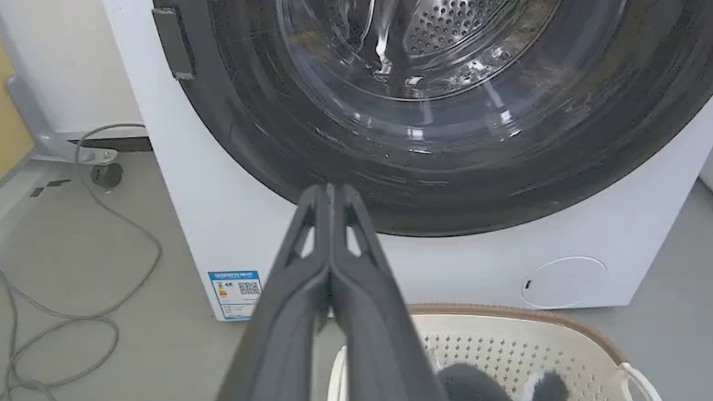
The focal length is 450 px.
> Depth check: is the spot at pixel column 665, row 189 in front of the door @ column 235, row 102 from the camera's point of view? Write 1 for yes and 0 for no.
0
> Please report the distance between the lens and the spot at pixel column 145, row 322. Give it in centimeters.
About 71.7cm.
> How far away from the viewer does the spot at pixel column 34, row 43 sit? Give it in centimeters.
91.3cm or so.
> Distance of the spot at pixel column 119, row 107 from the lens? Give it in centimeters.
102.7cm.
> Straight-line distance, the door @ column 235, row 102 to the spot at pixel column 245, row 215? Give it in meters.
roughly 0.170m
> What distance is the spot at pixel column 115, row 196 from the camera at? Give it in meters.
Estimated at 0.977m.
